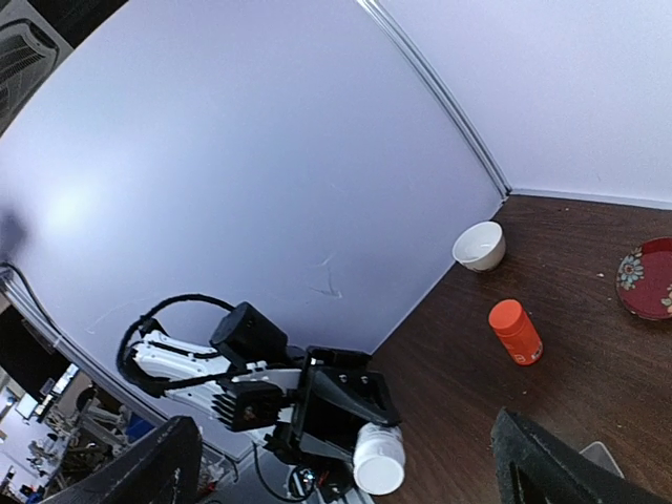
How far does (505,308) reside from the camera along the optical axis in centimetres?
46.6

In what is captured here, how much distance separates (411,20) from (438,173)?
374 mm

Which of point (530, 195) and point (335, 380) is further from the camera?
point (530, 195)

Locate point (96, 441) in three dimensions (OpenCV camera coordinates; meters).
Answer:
(-2.766, 2.174, 2.954)

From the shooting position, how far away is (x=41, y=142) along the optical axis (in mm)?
530

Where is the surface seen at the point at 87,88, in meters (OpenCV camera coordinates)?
(-0.514, -0.326, 0.546)

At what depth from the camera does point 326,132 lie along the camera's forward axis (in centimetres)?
73.2

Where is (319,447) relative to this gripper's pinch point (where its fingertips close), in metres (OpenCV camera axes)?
(-0.019, 0.104, 0.163)

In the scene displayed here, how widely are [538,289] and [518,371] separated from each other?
167 millimetres

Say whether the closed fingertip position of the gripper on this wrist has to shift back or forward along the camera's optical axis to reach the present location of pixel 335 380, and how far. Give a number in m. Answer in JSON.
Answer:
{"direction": "forward", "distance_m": 0.175}

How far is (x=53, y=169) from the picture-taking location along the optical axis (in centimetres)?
54.9

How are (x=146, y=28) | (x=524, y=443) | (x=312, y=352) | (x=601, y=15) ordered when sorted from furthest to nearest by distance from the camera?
(x=146, y=28), (x=601, y=15), (x=312, y=352), (x=524, y=443)

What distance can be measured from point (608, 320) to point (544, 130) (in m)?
0.412

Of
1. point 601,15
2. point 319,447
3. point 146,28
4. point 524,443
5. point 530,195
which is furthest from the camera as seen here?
point 530,195

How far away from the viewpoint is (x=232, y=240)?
2.318 feet

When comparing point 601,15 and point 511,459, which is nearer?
point 511,459

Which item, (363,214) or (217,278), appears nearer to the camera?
(217,278)

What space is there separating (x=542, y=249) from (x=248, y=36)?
74.4cm

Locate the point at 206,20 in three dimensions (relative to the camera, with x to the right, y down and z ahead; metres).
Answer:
(-0.280, -0.476, 0.601)

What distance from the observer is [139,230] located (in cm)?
63.7

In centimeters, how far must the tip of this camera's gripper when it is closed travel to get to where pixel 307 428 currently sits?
20.5

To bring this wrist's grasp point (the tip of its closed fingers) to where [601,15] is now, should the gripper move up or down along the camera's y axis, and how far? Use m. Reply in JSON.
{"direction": "up", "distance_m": 0.398}

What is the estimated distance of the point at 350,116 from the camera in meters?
0.743

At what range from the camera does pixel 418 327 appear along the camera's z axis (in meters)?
0.741

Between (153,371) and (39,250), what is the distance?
1.344ft

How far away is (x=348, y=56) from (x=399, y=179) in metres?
0.307

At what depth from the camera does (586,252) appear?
1.780ft
